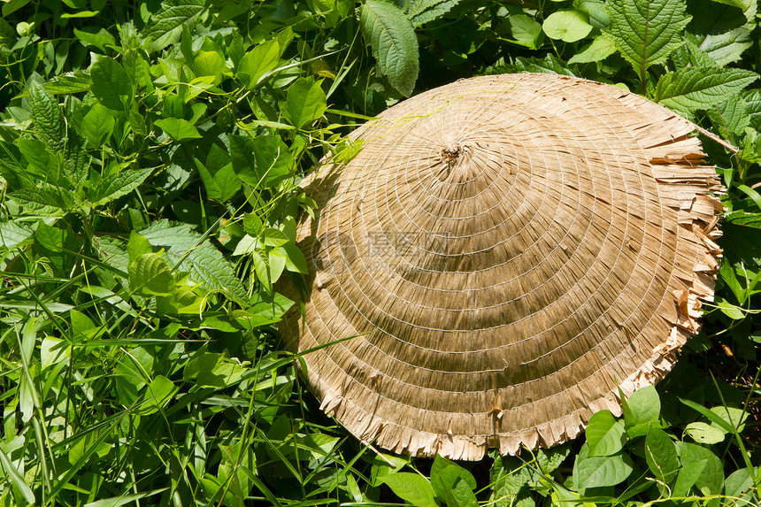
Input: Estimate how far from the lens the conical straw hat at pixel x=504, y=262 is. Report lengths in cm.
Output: About 73.0 cm.
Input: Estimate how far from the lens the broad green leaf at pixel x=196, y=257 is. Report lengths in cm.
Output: About 81.4 cm.
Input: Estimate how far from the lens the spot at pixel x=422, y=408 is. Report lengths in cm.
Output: About 75.8 cm.
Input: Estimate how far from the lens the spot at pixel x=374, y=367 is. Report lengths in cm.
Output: About 77.1 cm.
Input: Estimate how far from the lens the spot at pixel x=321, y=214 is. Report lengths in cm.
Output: About 83.1 cm.
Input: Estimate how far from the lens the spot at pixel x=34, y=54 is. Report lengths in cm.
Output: About 108.7 cm.
